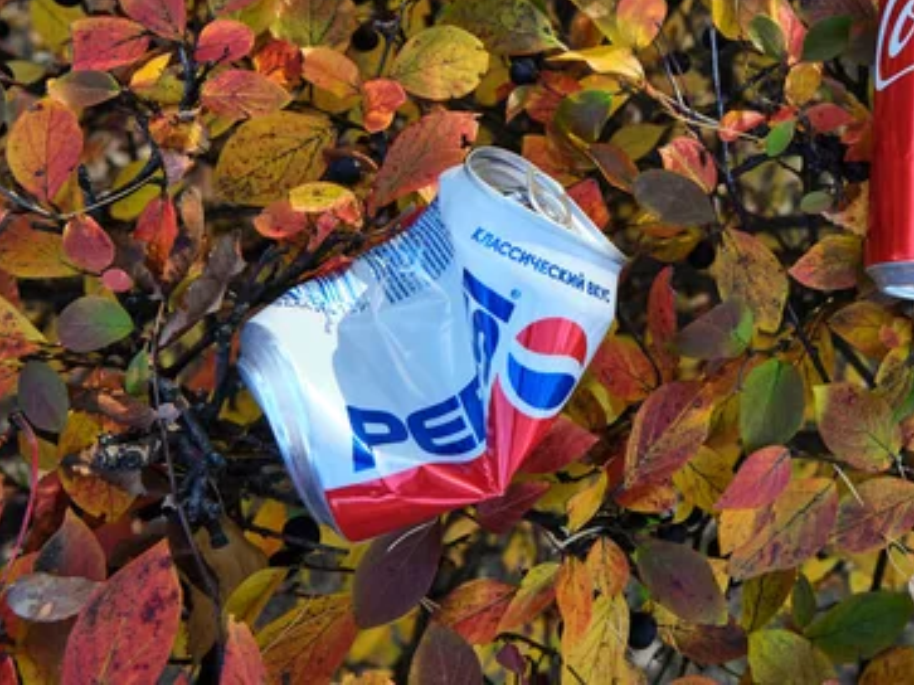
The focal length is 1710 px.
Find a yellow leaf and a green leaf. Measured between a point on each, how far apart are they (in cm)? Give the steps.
Yellow leaf: at (273, 157), depth ≈ 48.4 cm
Green leaf: at (862, 625), depth ≈ 48.7 cm
Gap across the image ≈ 21.4 cm
Depth gap = 48.7 − 48.4 = 0.3 cm
Total distance = √(gap across the image² + depth gap²) = √(21.4² + 0.3²) = 21.4 cm
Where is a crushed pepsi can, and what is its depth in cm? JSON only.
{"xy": [436, 351], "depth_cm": 46.1}
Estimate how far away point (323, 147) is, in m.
0.491
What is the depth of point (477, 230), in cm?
45.5
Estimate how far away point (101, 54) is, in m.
0.470
